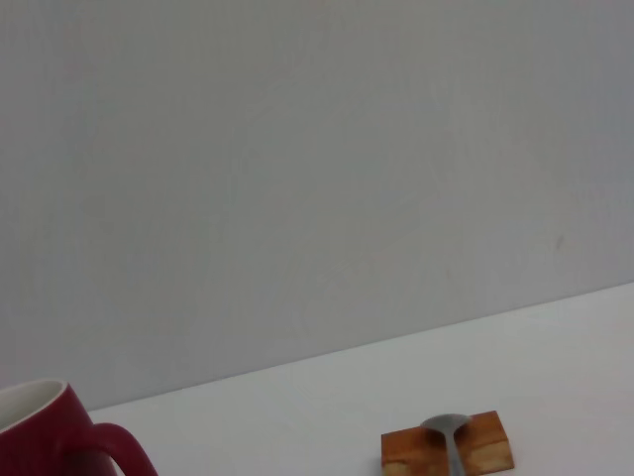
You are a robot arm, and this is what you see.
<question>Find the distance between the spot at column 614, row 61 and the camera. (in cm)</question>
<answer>Depth: 43.9 cm.</answer>
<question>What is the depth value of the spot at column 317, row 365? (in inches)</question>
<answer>It's roughly 19.0 in from the lens.</answer>
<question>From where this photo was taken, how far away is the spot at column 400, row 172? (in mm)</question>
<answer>464 mm, roughly.</answer>
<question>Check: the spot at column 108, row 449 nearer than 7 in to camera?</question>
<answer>Nope.</answer>
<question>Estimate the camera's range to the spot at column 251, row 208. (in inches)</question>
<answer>Close to 18.7 in.</answer>
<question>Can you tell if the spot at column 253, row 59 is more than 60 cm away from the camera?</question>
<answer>Nope.</answer>
